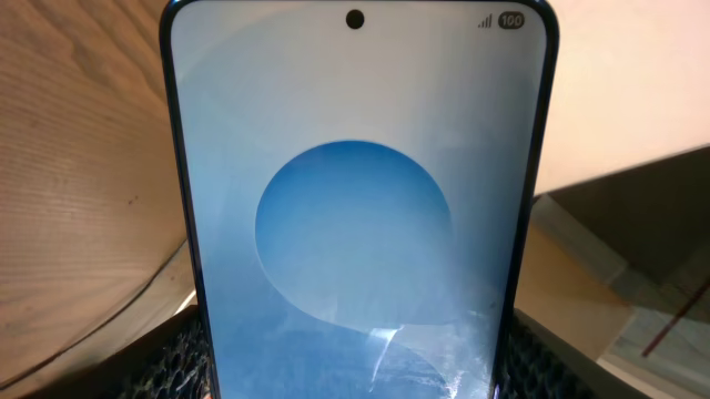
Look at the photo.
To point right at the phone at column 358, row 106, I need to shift 0.00 m to the right and 0.06 m up.
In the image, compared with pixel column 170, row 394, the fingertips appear higher.
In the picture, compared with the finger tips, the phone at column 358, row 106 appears higher.
